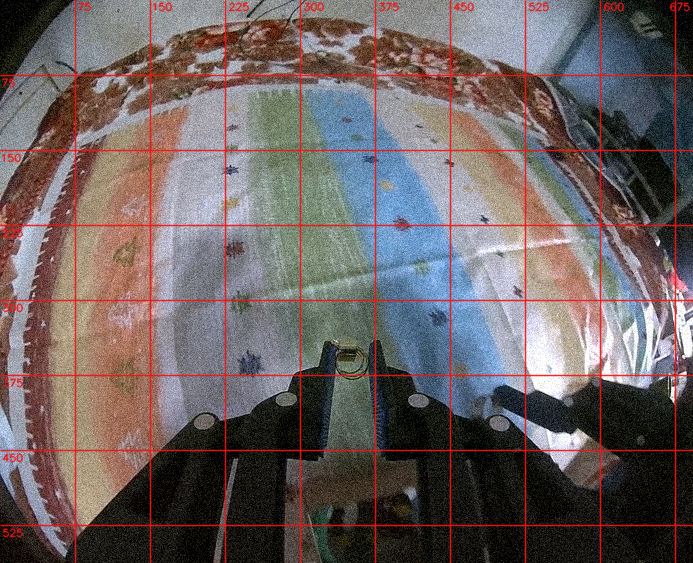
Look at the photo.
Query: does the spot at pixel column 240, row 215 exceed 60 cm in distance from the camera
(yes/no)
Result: no
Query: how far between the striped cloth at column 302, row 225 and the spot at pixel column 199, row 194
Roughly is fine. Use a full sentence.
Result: The actual distance between the striped cloth at column 302, row 225 and the spot at pixel column 199, row 194 is close to 14 cm.
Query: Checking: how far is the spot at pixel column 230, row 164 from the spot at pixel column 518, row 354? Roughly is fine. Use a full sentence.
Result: The 3D distance between the spot at pixel column 230, row 164 and the spot at pixel column 518, row 354 comes to 43 cm.
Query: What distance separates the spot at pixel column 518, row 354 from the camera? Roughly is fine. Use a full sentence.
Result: The estimated depth of the spot at pixel column 518, row 354 from the camera is 26 cm.
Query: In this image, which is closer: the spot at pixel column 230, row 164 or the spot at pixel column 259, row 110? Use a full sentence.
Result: Out of the spot at pixel column 230, row 164 and the spot at pixel column 259, row 110, closest to the camera is the spot at pixel column 230, row 164.
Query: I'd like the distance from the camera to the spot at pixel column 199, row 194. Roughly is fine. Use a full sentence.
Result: Relative to the camera, the spot at pixel column 199, row 194 sits at a depth of 27 cm.
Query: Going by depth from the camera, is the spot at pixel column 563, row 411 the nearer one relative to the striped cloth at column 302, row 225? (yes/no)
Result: yes
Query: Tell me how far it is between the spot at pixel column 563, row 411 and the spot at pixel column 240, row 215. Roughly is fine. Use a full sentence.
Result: Measured point to point, the spot at pixel column 563, row 411 and the spot at pixel column 240, row 215 are 33 cm apart.
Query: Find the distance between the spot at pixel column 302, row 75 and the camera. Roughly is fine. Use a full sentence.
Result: Looking through the camera, the spot at pixel column 302, row 75 is about 44 cm away.
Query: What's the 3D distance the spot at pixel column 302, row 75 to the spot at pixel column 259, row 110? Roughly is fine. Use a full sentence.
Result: The distance from the spot at pixel column 302, row 75 to the spot at pixel column 259, row 110 is 19 cm.
